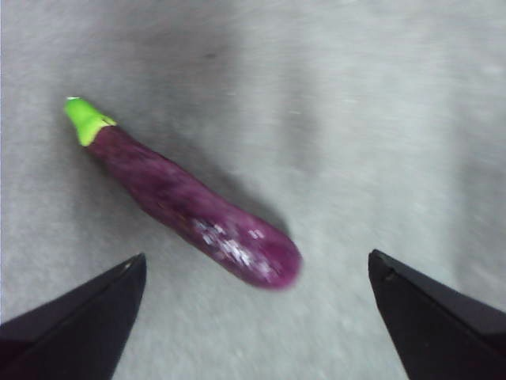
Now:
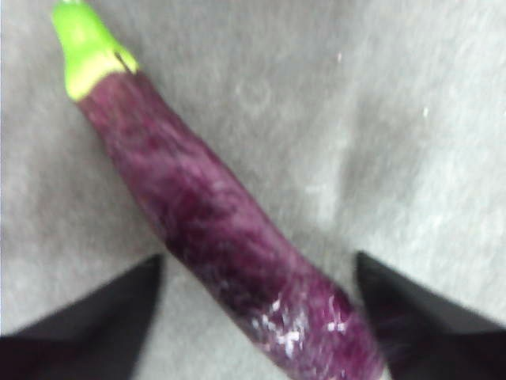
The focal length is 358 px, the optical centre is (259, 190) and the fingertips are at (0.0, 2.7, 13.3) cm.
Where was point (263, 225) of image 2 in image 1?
[202, 188]
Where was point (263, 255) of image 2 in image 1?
[204, 202]
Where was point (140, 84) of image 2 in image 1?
[118, 130]
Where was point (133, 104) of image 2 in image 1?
[116, 140]
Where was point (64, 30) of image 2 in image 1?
[72, 113]
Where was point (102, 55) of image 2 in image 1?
[95, 121]
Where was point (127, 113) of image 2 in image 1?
[114, 145]
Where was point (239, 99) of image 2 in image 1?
[178, 130]
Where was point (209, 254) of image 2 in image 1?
[173, 208]
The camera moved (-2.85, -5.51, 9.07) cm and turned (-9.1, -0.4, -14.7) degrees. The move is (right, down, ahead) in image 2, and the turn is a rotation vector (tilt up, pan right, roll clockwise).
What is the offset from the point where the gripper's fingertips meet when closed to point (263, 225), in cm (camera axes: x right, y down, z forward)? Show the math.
In image 1: (202, 188)
Lens distortion: small
Without the rotation = (202, 188) rotated by (9.1, 0.4, 14.7) degrees = (213, 117)
Parallax in y = 117 - 225 = -108 px
Pixels from centre = 117 - 190 = -73 px
Depth = (focal length * move down - pixels from centre * move ahead) / parallax = (358 * (-5.51) - (-73) * 9.07) / (-108) = (-1972.58 - (-662.11)) / (-108) = -1310.47 / (-108) = 12.1 cm
Right of the camera = (x - centre x) * depth / focal length = (263 - 259) * 12.1 / 358 = 0.1 cm
Down from the camera = (y - centre y) * depth / focal length = (225 - 190) * 12.1 / 358 = 1.2 cm
From the fingertips = (right, down, depth) - fingertips = (0.1, 1.2, 12.1) - (0.0, 2.7, 13.3) = (0.1, -1.5, -1.2) cm
Is that point where the fingertips would close? no
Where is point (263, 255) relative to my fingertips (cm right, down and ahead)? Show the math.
In image 1: (204, 202)
Lens distortion: small
Without the rotation = (204, 202) rotated by (9.1, 0.4, 14.7) degrees = (212, 131)
Parallax in y = 131 - 255 = -124 px
Pixels from centre = 131 - 190 = -59 px
Depth = (focal length * move down - pixels from centre * move ahead) / parallax = (358 * (-5.51) - (-59) * 9.07) / (-124) = (-1972.58 - (-535.13)) / (-124) = -1437.45 / (-124) = 11.6 cm
Right of the camera = (x - centre x) * depth / focal length = (263 - 259) * 11.6 / 358 = 0.1 cm
Down from the camera = (y - centre y) * depth / focal length = (255 - 190) * 11.6 / 358 = 2.1 cm
From the fingertips = (right, down, depth) - fingertips = (0.1, 2.1, 11.6) - (0.0, 2.7, 13.3) = (0.1, -0.6, -1.7) cm
Is that point where the fingertips would close? maybe
